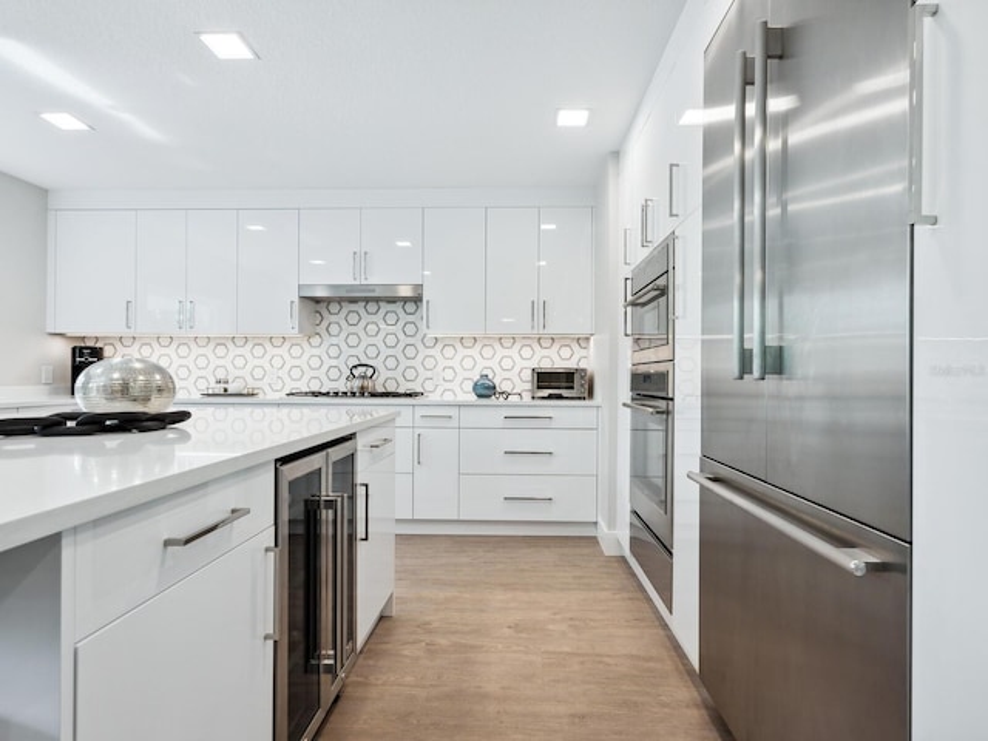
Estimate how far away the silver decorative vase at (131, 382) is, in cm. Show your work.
Edge pixels: (74, 384), (176, 385)
Physical size ≈ 26.4 cm
Size in pixels = √((176 − 74)² + (385 − 384)²) = 102 px
Focal length ≈ 630 px
Distance = focal length × physical size ÷ size in pixels = 630 × 26.4 ÷ 102 = 163.1 cm
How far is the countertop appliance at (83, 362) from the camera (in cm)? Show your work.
Edge pixels: (72, 346), (72, 393)
Physical size ≈ 35.2 cm
Size in pixels = 393 − 346 = 47 px
Distance = focal length × physical size ÷ size in pixels = 630 × 35.2 ÷ 47 = 471.8 cm
